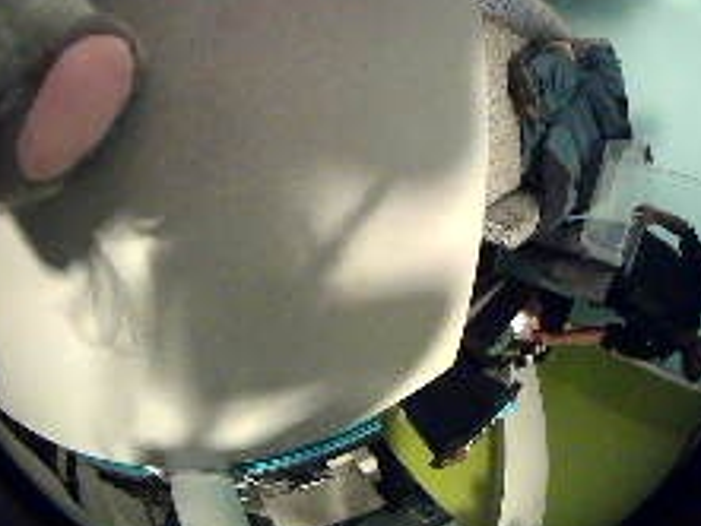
Question: What's the depth of the point at x=163, y=166 in this frame? Reply in plain English.
Answer: About 75 mm from the camera.

Question: distance camera the point at x=299, y=42
Reply in plain English.
Answer: Roughly 72 mm from the viewpoint.

Question: The point at x=315, y=144 vs the point at x=528, y=106, which is nearer the lens? Reply in plain English.
Answer: Pretty sure it's the point at x=315, y=144.

Question: How far off is the point at x=185, y=194 from whoever took this picture? Reply in plain English.
Answer: Close to 85 mm.

Question: Measure the straight-line distance from the point at x=150, y=80 to the point at x=528, y=106. Reply in plain English.
Answer: 956 mm or so.

Question: how far away is the point at x=150, y=80 from the camera in this shot
Reply in plain English.
Answer: 55 mm or so.

Question: Say the depth of the point at x=157, y=83. Reply in plain English.
Answer: Approximately 57 mm.

